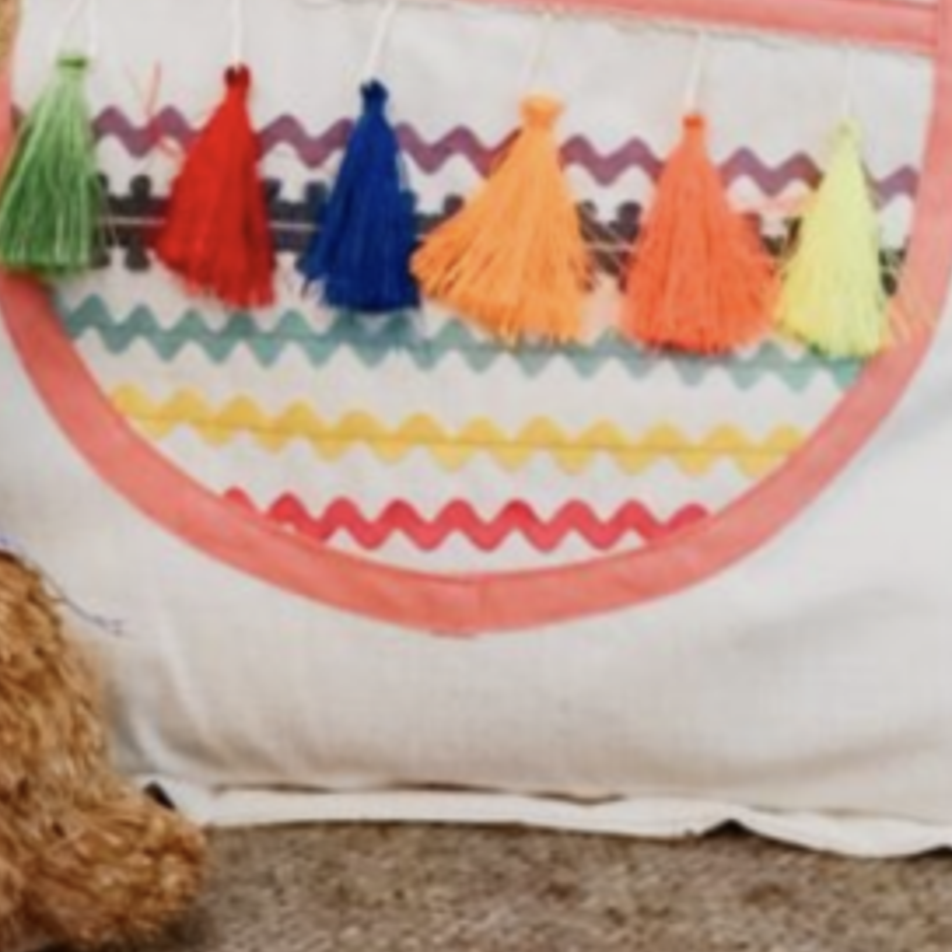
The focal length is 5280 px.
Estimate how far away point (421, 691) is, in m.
1.412
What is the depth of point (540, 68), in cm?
141.6
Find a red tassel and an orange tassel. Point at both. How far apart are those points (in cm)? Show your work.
Red tassel: pixel (222, 204), depth ≈ 140.6 cm
Orange tassel: pixel (512, 243), depth ≈ 139.9 cm
Gap in the image plane ≈ 7.8 cm
Depth gap = 140.6 - 139.9 = 0.7 cm
Straight-line distance = √(gap in the image plane² + depth gap²) = √(7.8² + 0.7²) = 7.8 cm
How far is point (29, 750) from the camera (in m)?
1.340
